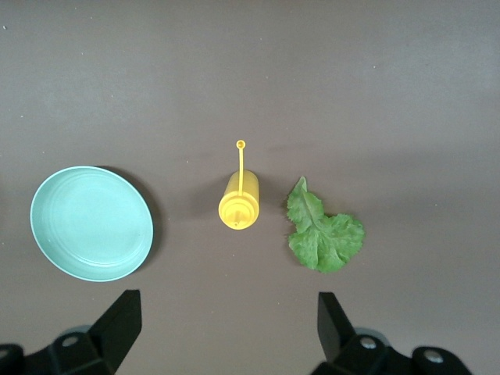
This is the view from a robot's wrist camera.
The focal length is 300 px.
1. Is the yellow squeeze bottle near <238, 206> further than 3 cm from the axis the gripper points along? True or false?
false
2. With the mint-green plate near <92, 223> as reference, answer right or left: where is the green lettuce leaf near <323, 244> in the image?
right
3. Which way, closer to the camera or farther from it, must the green lettuce leaf near <323, 244> be carried to arrive at the yellow squeeze bottle near <238, 206>?
closer
